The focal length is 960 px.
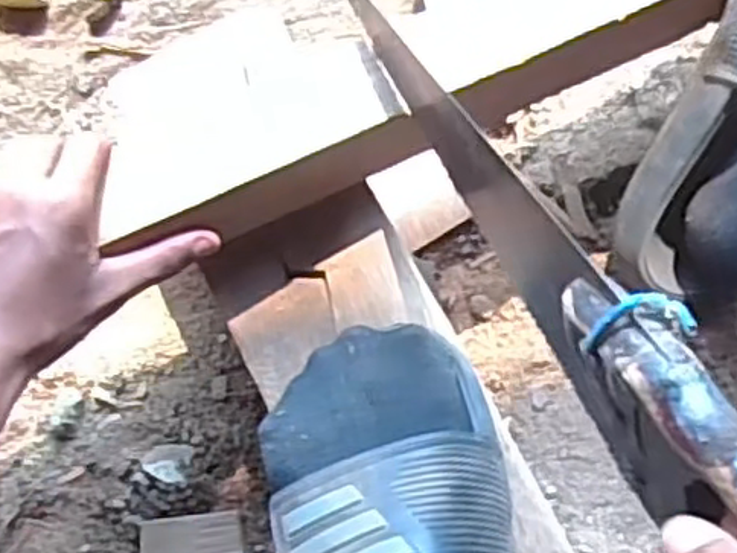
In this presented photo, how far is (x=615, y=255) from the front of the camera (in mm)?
557

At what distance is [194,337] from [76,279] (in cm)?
17.1

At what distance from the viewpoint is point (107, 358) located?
58.3 centimetres

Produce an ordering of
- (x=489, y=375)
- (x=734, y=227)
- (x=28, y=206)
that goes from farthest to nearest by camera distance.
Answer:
(x=489, y=375), (x=734, y=227), (x=28, y=206)

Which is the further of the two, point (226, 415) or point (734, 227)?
point (226, 415)

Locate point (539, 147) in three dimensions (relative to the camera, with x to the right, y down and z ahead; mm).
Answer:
(102, -77, 575)

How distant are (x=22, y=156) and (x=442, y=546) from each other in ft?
0.852

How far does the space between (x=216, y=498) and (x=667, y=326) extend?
0.354 meters

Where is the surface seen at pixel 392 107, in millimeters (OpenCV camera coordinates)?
(11, -80, 450)

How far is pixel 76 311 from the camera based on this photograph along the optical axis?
422 millimetres

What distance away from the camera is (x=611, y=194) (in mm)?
567

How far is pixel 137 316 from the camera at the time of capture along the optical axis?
58.5 cm

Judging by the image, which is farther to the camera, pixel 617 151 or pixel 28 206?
pixel 617 151

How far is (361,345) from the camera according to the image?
45.0cm

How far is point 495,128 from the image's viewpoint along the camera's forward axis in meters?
0.580

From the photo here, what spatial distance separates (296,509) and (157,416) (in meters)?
0.177

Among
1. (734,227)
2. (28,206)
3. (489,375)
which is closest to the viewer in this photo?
(28,206)

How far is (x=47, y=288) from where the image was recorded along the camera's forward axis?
40.4 cm

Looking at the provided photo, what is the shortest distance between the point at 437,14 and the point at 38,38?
25.3 centimetres

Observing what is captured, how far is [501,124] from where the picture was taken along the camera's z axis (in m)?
0.580

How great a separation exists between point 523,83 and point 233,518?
31.3 centimetres

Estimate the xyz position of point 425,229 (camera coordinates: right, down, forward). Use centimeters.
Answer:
(3.4, -2.8, 57.4)

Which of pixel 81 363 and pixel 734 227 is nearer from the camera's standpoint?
pixel 734 227
